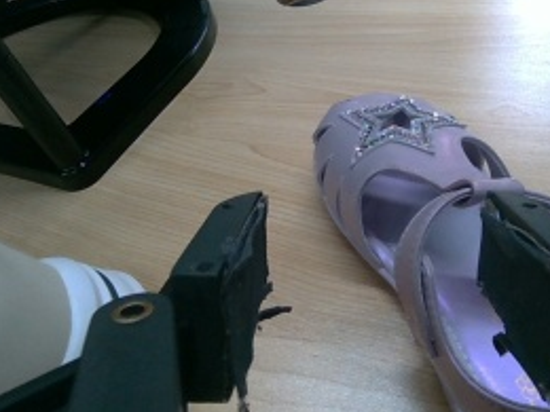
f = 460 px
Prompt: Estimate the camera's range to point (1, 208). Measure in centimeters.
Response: Roughly 28 cm.

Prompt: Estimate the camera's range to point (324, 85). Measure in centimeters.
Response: Roughly 29 cm.

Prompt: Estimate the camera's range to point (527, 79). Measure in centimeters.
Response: Roughly 25 cm.

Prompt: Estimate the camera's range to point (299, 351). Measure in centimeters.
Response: Roughly 18 cm.

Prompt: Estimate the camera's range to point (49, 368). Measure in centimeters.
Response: Roughly 15 cm.

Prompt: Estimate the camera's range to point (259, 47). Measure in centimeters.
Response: Roughly 33 cm.

